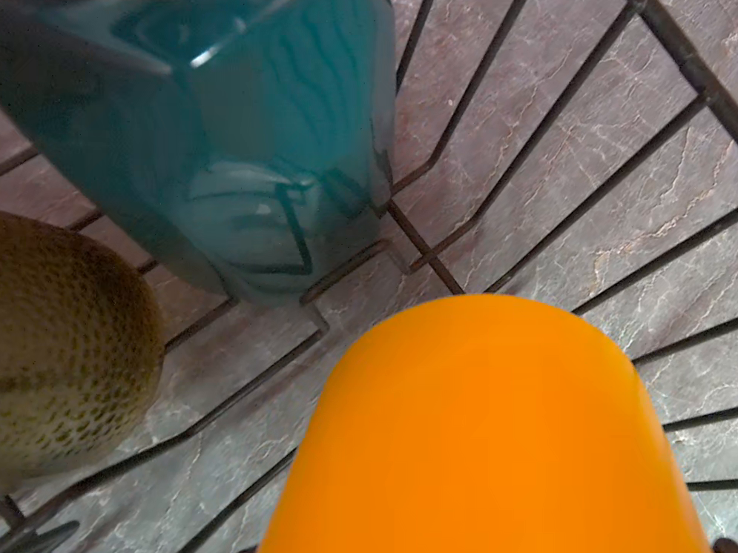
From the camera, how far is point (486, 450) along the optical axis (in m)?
0.068

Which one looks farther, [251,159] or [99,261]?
[99,261]

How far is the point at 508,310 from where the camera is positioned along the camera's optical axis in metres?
0.091

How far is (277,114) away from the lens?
93 mm

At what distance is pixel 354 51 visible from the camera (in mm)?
95

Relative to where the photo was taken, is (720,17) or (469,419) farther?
(720,17)

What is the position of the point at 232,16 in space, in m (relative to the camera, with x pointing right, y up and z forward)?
(-0.018, 0.034, 0.078)

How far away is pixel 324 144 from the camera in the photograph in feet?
0.349

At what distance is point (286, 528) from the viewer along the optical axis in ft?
0.242

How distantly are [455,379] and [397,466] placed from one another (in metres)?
0.017

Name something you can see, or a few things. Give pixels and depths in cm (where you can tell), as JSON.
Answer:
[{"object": "teal mug", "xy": [239, 114], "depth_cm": 9.0}, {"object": "yellow mug", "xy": [471, 461]}]

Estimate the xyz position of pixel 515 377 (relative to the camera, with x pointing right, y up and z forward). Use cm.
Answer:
(2.4, -1.5, 7.8)

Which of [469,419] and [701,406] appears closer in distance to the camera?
[469,419]

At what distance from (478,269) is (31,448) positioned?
0.149m

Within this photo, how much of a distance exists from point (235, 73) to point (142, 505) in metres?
0.167

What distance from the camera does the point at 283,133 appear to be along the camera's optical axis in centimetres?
9.7

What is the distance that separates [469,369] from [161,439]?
15.7 cm

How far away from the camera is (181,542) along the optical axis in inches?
7.75
